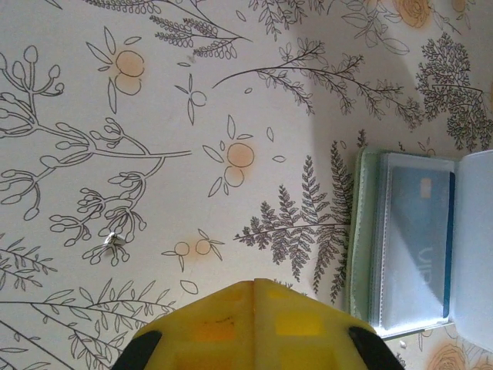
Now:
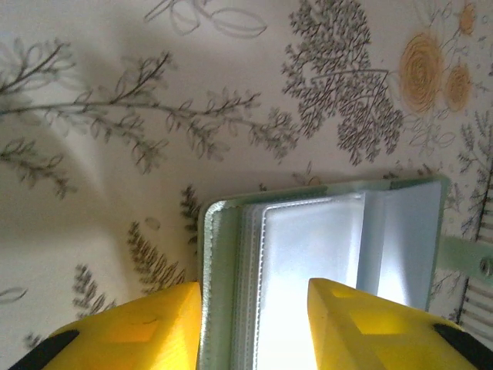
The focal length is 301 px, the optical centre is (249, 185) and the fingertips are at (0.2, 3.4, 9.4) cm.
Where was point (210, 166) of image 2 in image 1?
[374, 121]
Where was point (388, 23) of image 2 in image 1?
[482, 60]
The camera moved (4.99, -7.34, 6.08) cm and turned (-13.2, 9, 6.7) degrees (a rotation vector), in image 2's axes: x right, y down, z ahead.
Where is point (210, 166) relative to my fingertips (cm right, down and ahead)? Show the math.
Same point in image 1: (374, 121)
Lens distortion: small
Without the rotation = (374, 121) rotated by (13.2, -9, -6.7) degrees = (317, 36)
Disparity in y = 36 - 166 = -130 px
Pixels from centre = 36 - 185 = -149 px
Depth = (focal length × move down - pixels from centre × move ahead) / disparity = (301 × (-7.34) - (-149) × 6.08) / (-130) = (-2209.34 - (-905.92)) / (-130) = -1303.42 / (-130) = 10.0 cm
Right of the camera = (x - centre x) × depth / focal length = (210 - 249) × 10.0 / 301 = -1.3 cm
Down from the camera = (y - centre y) × depth / focal length = (166 - 185) × 10.0 / 301 = -0.6 cm
From the fingertips = (right, down, depth) - fingertips = (-1.3, -0.6, 10.0) - (0.2, 3.4, 9.4) = (-1.5, -4.0, 0.6) cm
Between the fingers? no
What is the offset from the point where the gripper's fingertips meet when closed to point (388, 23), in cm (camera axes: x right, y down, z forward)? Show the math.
Same point in image 1: (482, 60)
Lens distortion: small
Without the rotation = (482, 60) rotated by (13.2, -9, -6.7) degrees = (419, -39)
Disparity in y = -39 - 23 = -62 px
Pixels from centre = -39 - 185 = -224 px
Depth = (focal length × move down - pixels from centre × move ahead) / disparity = (301 × (-7.34) - (-224) × 6.08) / (-62) = (-2209.34 - (-1361.92)) / (-62) = -847.42 / (-62) = 13.7 cm
Right of the camera = (x - centre x) × depth / focal length = (388 - 249) × 13.7 / 301 = 6.3 cm
Down from the camera = (y - centre y) × depth / focal length = (23 - 185) × 13.7 / 301 = -7.4 cm
From the fingertips = (right, down, depth) - fingertips = (6.3, -7.4, 13.7) - (0.2, 3.4, 9.4) = (6.1, -10.8, 4.3) cm
Between the fingers? no
